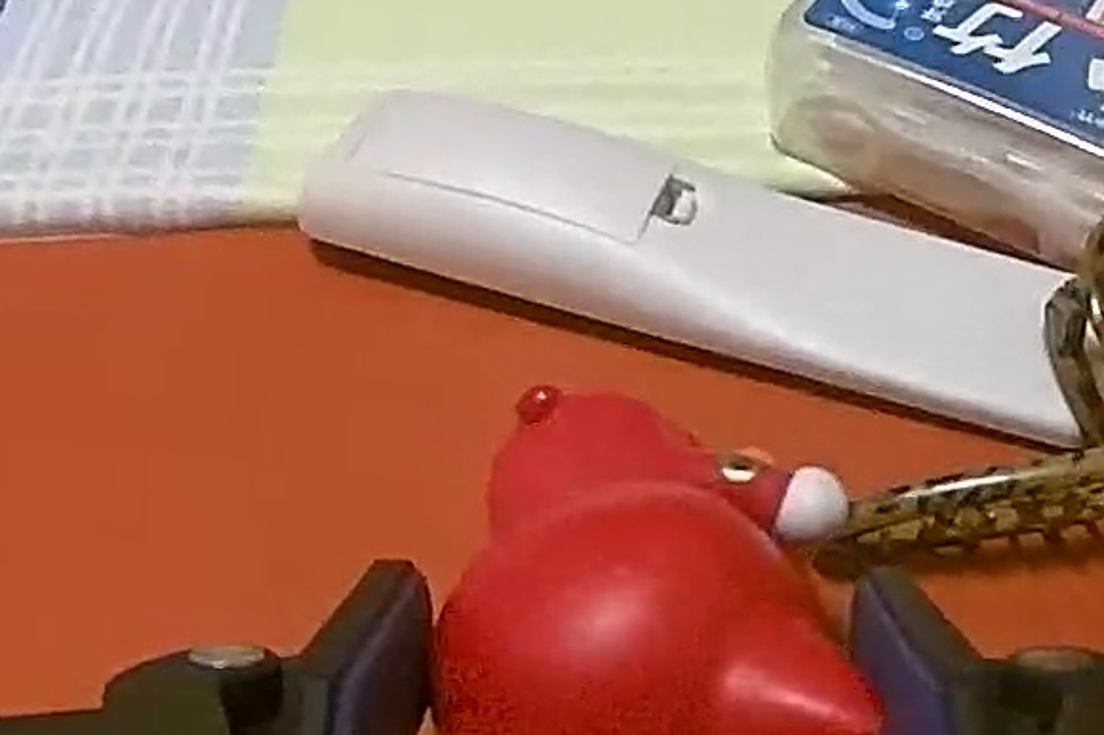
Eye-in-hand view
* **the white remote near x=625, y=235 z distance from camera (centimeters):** 24.0
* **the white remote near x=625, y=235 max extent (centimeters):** 13.0
